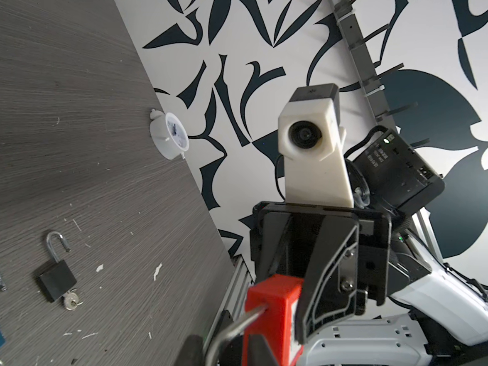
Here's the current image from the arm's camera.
Prompt: Turned a quarter turn counterclockwise, would the red padlock @ (x=275, y=293) sit above the black padlock @ (x=57, y=279) in the picture?
Response: Yes

Prompt: Tap the black padlock @ (x=57, y=279) on its side nearest the red padlock @ (x=275, y=293). Does it scoot left or right as the camera sees it?
Response: Left

Prompt: If the gripper traveled in a straight line from the camera to each object, which trip would be shorter, the red padlock @ (x=275, y=293) or the black padlock @ (x=57, y=279)?
Response: The red padlock

Prompt: For the red padlock @ (x=275, y=293) and the black padlock @ (x=57, y=279) to be equally far from the camera by moving only the black padlock @ (x=57, y=279), should the black padlock @ (x=57, y=279) go toward the camera or away from the camera?
Response: Toward the camera

